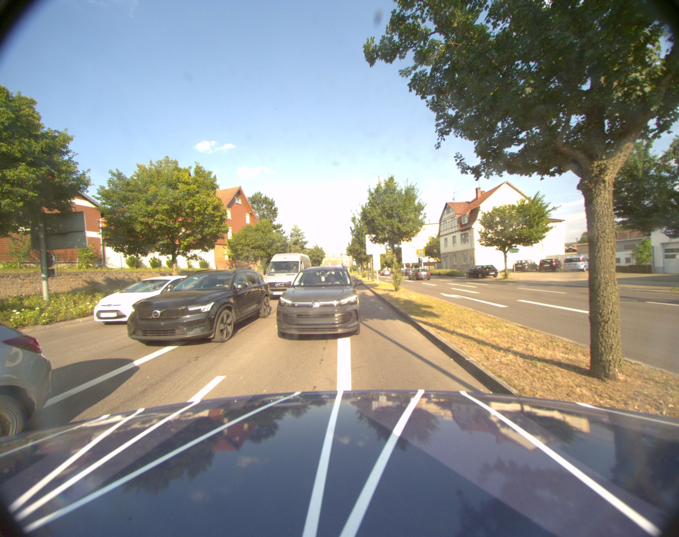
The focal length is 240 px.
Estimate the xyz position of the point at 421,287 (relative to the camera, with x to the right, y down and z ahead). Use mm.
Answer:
(6086, 1253, 17925)

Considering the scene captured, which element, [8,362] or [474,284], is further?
[474,284]

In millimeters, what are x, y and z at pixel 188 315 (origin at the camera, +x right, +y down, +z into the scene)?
(-2925, 844, 4569)

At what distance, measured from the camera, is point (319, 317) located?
4629 mm

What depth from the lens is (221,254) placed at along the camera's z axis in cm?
3303

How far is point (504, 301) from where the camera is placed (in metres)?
10.2

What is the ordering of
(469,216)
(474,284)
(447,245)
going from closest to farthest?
(474,284) → (469,216) → (447,245)

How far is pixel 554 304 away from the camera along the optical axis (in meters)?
9.34

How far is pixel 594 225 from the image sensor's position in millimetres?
2490

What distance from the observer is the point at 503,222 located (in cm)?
2144

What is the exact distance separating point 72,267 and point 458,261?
144ft

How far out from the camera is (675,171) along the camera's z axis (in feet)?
34.5

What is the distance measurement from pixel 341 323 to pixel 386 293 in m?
9.24

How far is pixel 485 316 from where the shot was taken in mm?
7571

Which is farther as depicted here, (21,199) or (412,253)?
(412,253)

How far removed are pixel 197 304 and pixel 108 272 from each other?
790 inches

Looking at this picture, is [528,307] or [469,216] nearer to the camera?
[528,307]

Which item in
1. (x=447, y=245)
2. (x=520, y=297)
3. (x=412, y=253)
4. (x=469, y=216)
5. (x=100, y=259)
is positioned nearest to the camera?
(x=520, y=297)

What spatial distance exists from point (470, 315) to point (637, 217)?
41.3 feet

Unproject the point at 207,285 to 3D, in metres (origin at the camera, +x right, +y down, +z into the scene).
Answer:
(-3.86, 0.40, 6.88)

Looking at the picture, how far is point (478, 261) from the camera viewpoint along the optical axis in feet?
106

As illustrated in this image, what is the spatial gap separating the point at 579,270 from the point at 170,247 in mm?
35888

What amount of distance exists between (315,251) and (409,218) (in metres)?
38.7
